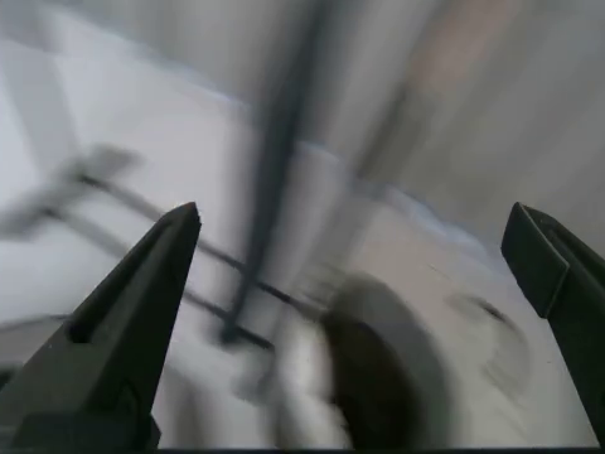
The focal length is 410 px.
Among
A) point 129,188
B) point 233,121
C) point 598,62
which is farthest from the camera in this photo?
point 233,121

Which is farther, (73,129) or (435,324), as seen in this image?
(73,129)

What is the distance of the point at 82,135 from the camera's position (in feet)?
4.111

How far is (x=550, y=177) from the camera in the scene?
1.092m

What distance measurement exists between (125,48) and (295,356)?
1.356m

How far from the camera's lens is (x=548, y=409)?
45.30 inches

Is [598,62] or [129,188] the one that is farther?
[129,188]

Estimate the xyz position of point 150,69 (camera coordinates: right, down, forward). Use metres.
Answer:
(-0.543, -0.563, 1.480)

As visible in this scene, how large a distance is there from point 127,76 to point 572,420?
179.8 cm

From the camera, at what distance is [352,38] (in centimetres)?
112.3

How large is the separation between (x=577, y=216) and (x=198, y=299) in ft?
3.552

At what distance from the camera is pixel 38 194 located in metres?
1.108

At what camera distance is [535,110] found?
100.6 centimetres

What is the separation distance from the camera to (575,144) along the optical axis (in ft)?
3.300

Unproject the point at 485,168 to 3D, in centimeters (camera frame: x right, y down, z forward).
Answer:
(54.6, -17.4, 118.3)

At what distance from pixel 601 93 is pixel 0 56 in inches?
68.14

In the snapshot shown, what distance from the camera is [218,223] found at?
3.946 feet

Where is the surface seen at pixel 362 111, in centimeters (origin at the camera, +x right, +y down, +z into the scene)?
(18.4, -35.3, 123.9)

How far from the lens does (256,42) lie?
1.258 meters

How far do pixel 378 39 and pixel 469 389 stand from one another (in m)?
0.859

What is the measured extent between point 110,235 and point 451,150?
0.992 m

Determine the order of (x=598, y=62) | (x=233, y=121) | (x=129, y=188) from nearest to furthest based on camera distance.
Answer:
(x=598, y=62)
(x=129, y=188)
(x=233, y=121)
